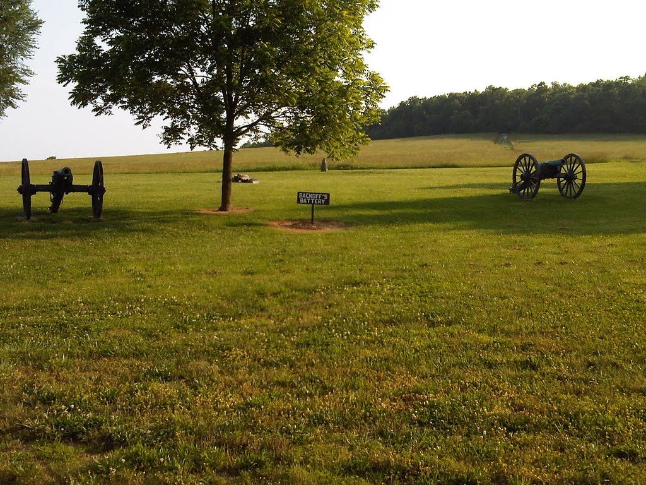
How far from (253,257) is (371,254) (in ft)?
10.1

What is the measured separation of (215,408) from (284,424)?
2.60 ft

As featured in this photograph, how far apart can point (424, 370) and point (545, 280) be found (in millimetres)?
5385

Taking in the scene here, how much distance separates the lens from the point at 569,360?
6.35 m

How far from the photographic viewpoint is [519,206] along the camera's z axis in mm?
23625

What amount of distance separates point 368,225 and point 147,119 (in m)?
9.92

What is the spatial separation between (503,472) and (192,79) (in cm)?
1950

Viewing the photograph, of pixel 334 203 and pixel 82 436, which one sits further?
pixel 334 203

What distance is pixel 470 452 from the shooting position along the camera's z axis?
4.45 metres

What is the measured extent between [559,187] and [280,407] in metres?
25.4

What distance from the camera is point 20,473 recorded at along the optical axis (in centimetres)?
411

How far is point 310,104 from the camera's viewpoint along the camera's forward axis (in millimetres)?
19125

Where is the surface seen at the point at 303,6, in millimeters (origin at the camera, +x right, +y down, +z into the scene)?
(-706, -8371, 18422)

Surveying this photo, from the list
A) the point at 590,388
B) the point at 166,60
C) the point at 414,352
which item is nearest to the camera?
the point at 590,388

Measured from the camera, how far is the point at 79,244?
14.6m

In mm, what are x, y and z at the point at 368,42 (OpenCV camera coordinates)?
(1836, -8128, 21109)

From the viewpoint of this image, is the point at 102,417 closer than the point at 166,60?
Yes

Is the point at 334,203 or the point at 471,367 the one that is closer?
the point at 471,367

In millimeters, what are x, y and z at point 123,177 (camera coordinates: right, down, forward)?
(-17351, -5619, 45062)

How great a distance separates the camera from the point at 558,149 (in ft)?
242

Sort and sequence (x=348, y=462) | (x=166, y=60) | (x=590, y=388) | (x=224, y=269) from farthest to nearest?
(x=166, y=60)
(x=224, y=269)
(x=590, y=388)
(x=348, y=462)

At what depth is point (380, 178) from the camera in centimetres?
4003

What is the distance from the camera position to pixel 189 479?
161 inches
